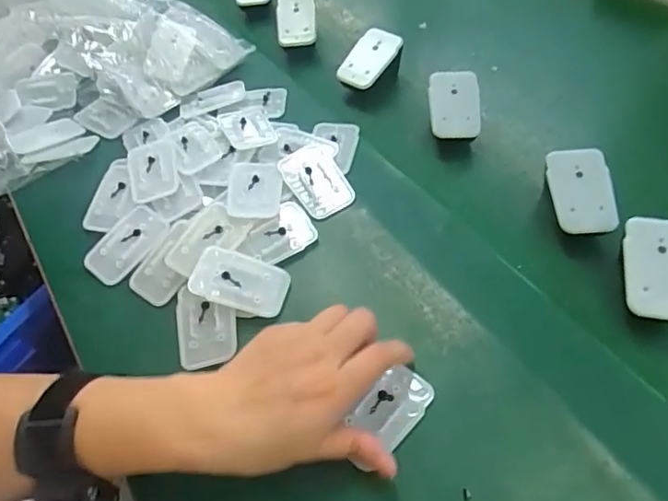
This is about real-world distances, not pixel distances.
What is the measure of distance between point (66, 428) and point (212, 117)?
320 millimetres

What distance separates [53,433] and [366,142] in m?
0.338

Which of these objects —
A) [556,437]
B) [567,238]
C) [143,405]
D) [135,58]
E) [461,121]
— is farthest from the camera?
[135,58]

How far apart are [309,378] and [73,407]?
0.131 m

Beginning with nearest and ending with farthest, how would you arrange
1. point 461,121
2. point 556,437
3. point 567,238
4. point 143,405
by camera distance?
point 143,405 < point 556,437 < point 567,238 < point 461,121

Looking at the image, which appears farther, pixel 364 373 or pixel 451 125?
pixel 451 125

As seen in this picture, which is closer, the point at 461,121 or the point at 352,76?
the point at 461,121

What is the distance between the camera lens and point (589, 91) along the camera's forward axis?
2.190 ft

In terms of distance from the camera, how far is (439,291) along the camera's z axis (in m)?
0.395

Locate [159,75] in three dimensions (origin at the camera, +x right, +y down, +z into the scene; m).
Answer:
(-0.172, -0.173, 0.527)

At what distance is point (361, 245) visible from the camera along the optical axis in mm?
422

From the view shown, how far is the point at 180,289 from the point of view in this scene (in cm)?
40.9

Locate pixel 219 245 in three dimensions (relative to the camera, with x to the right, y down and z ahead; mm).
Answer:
(-88, -4, 414)

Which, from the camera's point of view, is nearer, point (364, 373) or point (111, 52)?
point (364, 373)

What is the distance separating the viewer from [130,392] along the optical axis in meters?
0.305

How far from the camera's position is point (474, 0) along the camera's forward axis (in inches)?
28.89

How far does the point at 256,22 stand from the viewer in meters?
0.631

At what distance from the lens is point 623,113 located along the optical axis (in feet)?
2.128

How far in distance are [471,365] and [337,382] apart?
0.338 feet

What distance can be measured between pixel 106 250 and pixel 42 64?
266mm

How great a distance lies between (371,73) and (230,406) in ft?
1.136

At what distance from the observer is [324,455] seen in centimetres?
31.2

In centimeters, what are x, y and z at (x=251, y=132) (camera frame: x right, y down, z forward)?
(-7.7, -11.1, 50.4)
